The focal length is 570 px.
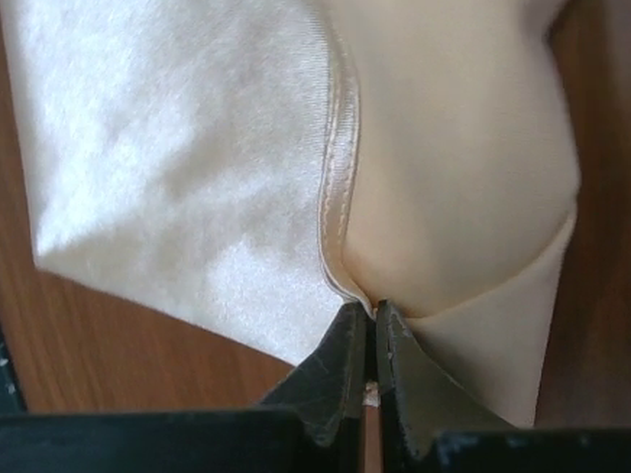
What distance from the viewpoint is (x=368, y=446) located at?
0.320ft

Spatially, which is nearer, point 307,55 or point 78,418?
point 78,418

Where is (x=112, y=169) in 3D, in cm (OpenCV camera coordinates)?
(-6.5, -2.1, 19.0)

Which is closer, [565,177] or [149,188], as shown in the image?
[565,177]

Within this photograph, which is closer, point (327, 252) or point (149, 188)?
point (327, 252)

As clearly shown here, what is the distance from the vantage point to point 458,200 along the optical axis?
130mm

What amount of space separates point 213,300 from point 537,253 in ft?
0.337

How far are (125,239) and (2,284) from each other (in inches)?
3.62

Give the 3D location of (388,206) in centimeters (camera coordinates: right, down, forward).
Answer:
(1.8, -0.7, 14.0)

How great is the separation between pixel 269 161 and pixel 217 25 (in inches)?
1.50

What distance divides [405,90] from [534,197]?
3.8 centimetres

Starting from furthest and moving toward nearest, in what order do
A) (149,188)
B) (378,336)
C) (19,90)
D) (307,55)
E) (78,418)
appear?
(19,90), (149,188), (307,55), (378,336), (78,418)

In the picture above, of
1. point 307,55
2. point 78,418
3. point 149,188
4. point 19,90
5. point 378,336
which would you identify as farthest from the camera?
point 19,90

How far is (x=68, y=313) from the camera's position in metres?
0.236

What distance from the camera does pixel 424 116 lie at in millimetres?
130

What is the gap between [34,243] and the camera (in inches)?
9.09

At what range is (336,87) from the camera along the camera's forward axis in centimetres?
14.3

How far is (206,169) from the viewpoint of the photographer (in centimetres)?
17.1

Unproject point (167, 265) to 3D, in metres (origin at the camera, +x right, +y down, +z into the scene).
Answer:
(-0.048, 0.010, 0.191)

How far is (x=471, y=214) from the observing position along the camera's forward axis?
130mm

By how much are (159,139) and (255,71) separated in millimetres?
40

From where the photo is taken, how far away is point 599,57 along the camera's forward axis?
11.0 cm

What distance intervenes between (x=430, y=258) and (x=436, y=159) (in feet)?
0.079
